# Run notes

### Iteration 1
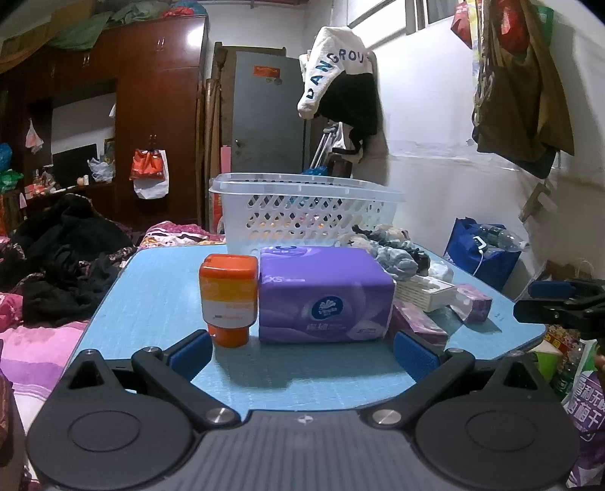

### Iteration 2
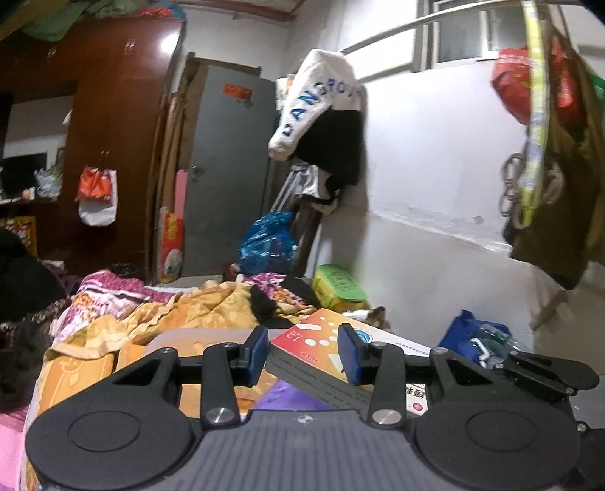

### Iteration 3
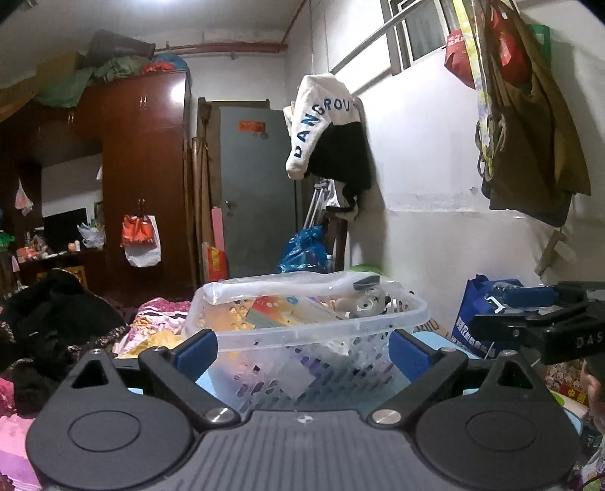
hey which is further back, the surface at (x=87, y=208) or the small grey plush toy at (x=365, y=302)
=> the surface at (x=87, y=208)
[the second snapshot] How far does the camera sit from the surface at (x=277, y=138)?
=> approximately 43.6 inches
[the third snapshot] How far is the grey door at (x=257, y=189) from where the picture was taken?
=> approximately 106.2 inches
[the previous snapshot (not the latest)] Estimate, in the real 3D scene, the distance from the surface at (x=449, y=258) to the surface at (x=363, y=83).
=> approximately 41.7 inches
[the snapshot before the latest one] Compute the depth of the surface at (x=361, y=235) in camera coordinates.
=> approximately 52.2 inches
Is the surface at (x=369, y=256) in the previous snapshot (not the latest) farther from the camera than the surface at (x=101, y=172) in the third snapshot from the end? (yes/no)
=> no
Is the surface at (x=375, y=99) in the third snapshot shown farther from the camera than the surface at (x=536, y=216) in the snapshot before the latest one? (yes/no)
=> yes
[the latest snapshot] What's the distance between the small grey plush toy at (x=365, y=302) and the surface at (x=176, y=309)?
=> approximately 43.9 inches
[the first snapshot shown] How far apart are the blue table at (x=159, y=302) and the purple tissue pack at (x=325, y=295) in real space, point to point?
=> approximately 8.0 inches
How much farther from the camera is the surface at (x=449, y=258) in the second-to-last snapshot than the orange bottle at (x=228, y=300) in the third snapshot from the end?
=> 25.9 inches
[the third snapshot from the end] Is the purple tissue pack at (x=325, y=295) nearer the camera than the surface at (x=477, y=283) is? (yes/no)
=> yes
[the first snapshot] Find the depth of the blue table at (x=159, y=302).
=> approximately 12.0 inches
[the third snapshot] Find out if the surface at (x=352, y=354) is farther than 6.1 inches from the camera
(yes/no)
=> yes
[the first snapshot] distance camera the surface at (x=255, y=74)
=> approximately 91.0 inches
